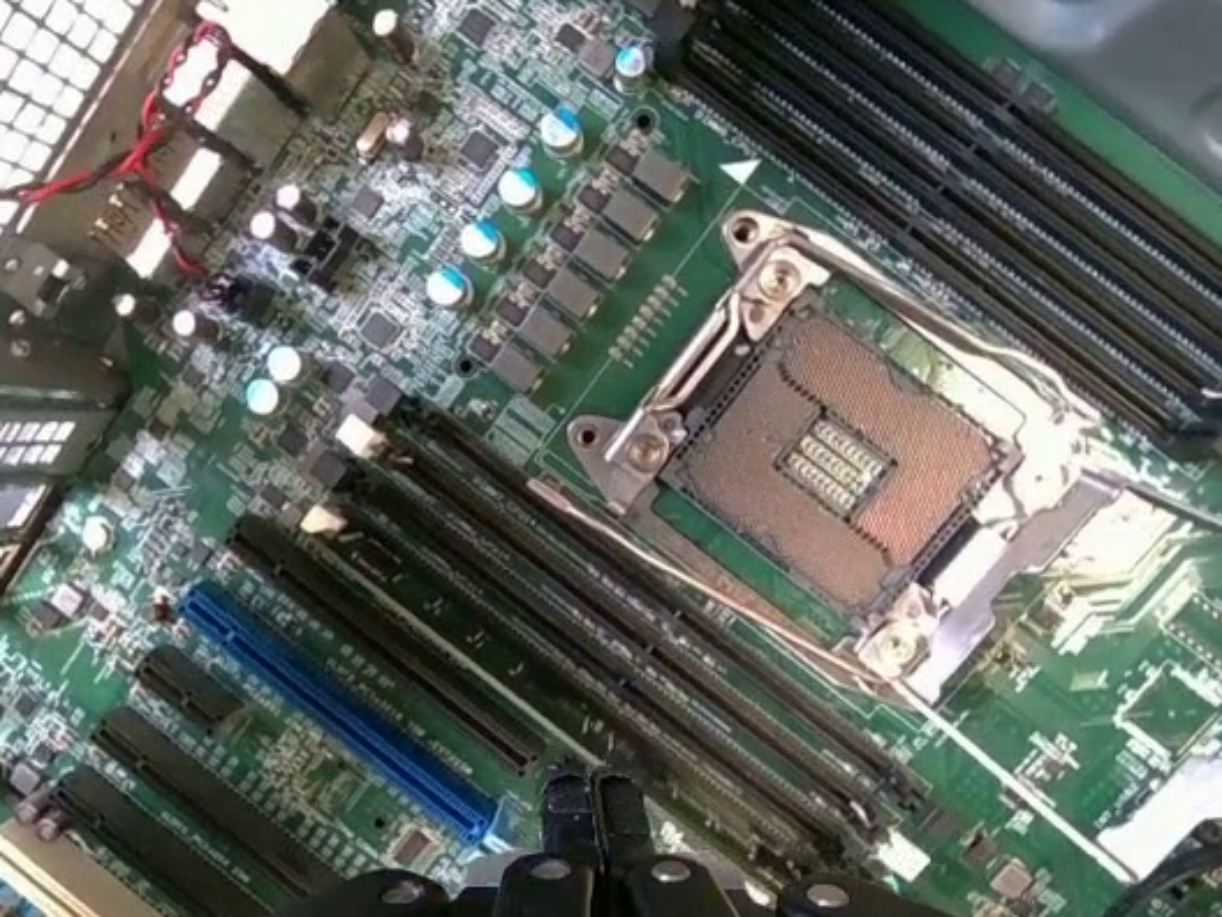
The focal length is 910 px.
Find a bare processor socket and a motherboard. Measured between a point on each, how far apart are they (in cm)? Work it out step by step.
Bare processor socket: at (836, 461), depth ≈ 20.0 cm
Motherboard: at (477, 276), depth ≈ 20.6 cm
Offset in the image plane ≈ 9.0 cm
Depth offset = 20.6 - 20.0 = 0.6 cm
Distance = √(offset in the image plane² + depth offset²) = √(9.0² + 0.6²) = 9.0 cm
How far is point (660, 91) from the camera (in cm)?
19.7
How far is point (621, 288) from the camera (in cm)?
20.2
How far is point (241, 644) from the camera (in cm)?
21.3
